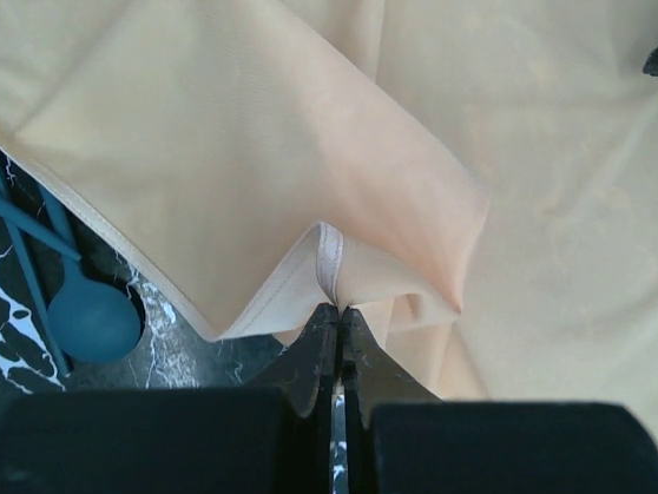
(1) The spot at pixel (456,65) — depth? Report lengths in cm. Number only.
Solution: 25.2
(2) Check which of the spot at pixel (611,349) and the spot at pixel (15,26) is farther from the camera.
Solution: spot at pixel (611,349)
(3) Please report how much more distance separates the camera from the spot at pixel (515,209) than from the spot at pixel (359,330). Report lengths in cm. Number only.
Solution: 14.3
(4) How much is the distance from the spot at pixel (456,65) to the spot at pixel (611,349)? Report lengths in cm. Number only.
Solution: 19.5
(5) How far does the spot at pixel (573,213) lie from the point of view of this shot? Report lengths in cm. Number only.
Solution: 26.5
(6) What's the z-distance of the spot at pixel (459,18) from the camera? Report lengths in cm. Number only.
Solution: 25.1
